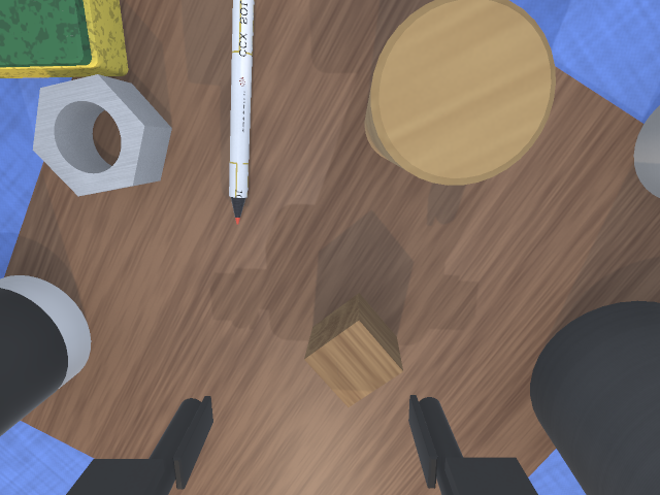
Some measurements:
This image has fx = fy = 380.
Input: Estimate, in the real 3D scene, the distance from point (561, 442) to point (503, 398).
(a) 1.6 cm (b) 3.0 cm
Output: b
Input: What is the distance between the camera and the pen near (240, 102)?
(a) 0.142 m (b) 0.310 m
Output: a
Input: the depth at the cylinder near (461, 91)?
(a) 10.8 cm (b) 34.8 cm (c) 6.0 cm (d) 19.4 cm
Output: c
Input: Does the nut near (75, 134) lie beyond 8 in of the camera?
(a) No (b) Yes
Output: a
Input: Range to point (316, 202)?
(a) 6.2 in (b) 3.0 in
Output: a
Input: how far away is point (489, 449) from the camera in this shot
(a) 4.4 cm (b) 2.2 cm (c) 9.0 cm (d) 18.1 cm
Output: d
